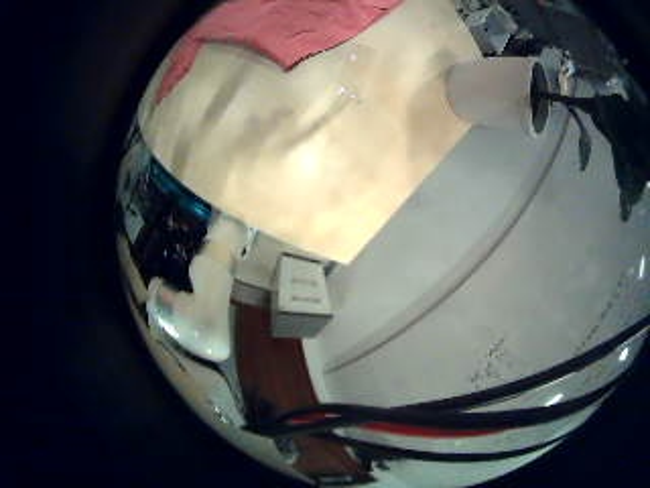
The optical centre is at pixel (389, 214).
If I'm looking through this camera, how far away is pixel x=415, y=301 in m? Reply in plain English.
Approximately 0.74 m.

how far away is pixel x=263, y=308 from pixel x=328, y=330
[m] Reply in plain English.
It comes to 0.76 m.

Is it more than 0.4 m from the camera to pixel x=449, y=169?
yes

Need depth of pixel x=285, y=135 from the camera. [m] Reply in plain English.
Its depth is about 0.23 m.

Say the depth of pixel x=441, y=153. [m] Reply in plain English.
The depth is 0.40 m.

